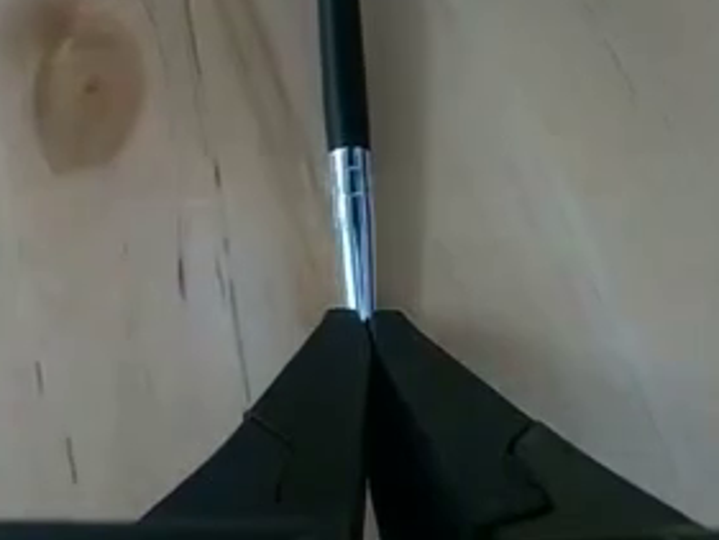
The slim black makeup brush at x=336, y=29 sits 0.110 meters from the camera.
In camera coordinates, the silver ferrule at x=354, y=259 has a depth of 0.104 meters.
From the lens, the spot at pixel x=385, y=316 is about 0.104 meters away.
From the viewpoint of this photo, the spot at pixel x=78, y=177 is 0.107 meters away.
